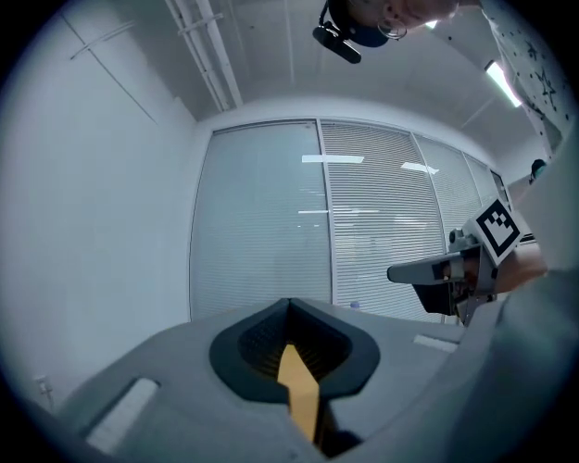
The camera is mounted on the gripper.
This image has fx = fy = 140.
Query: distance camera the spot at pixel (401, 131)
Result: 1.118 m
Query: Which lies at a shorter distance from the camera: the spot at pixel (218, 113) or the spot at pixel (264, 246)?
Result: The spot at pixel (264, 246)
Query: Where along the depth axis is the spot at pixel (178, 237), counting from the camera?
Result: 0.971 m
Query: How far into the scene is the spot at pixel (295, 147), counting from the camera?
Result: 1.110 m
Query: At what distance from the camera does the spot at pixel (225, 211) appear?
Result: 1.031 m
